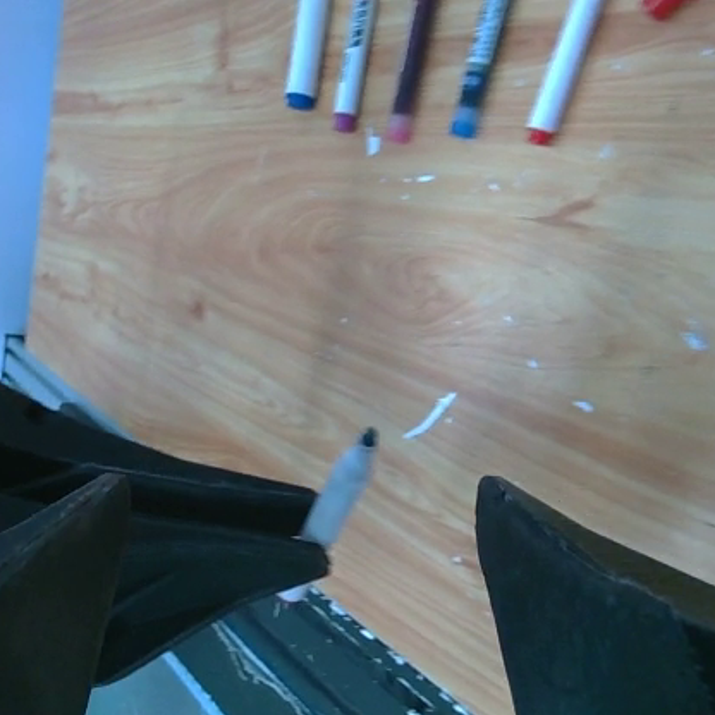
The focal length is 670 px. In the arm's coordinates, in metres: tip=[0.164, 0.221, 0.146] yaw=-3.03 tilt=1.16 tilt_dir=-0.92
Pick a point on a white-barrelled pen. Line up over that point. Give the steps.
White-barrelled pen: pixel (348, 482)
Going straight down, the gripper lands at: (585, 467)
Gap right in the image ≈ 0.003 m
Gap up in the image ≈ 0.001 m
Image right, in the arm's axes = (cos(yaw), sin(yaw)) = (cos(-3.03), sin(-3.03)) = (-0.994, -0.111)
Image up, in the arm's axes = (-sin(yaw), cos(yaw)) = (0.111, -0.994)
Move = gap right × image right + gap up × image up = 0.003 × (-0.994, -0.111) + 0.001 × (0.111, -0.994) = (-0.003, -0.001) m
Target = tip + move = (0.164, 0.221) + (-0.003, -0.001) = (0.161, 0.220) m
Length of the move = √((-0.003)² + (-0.001)²) = 0.003 m
Lined up to begin with (within 0.02 m)? 0.003 < 0.02, so yes
